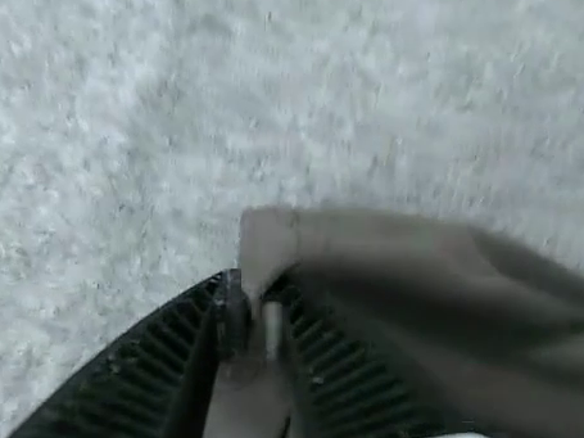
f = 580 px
distance camera pixel (14, 158)
I need it in centimeters. Roughly is fine.
21 cm
What is the depth value of pixel (157, 333)? I need it in centimeters. Roughly is fine.
11 cm
Range to pixel (442, 30)? I need it in centimeters. Roughly is fine.
25 cm
Tell me the distance between the camera and pixel (186, 159). I need it in centimeters. Roughly is fine.
22 cm
between pixel (351, 370) and pixel (435, 111) which is further from camera
pixel (435, 111)
Is the camera more than 35 cm away from pixel (123, 132)?
no
If I drew a straight line from pixel (123, 132) to pixel (157, 333), how long would it be? I need it in centimeters. Roughly is fine.
12 cm
